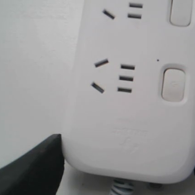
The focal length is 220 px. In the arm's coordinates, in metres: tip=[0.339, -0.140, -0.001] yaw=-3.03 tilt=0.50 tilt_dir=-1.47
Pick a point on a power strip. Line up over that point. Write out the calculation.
Power strip: at (133, 118)
Spot straight below the gripper: (130, 158)
Error right in the image ~ 0.000 m
Error up in the image ~ 0.021 m
Image right, in the arm's axes = (cos(yaw), sin(yaw)) = (cos(-3.03), sin(-3.03)) = (-0.994, -0.111)
Image up, in the arm's axes = (-sin(yaw), cos(yaw)) = (0.111, -0.994)
Move = error right * image right + error up * image up = 0.000 * (-0.994, -0.111) + 0.021 * (0.111, -0.994) = (0.002, -0.021) m
Goal = tip + move = (0.339, -0.140) + (0.002, -0.021) = (0.341, -0.161) m
Distance to move = sqrt(0.002**2 + (-0.021)**2) = 0.021 m
Lined up already (within 0.02 m)? 0.021 >= 0.02, so no
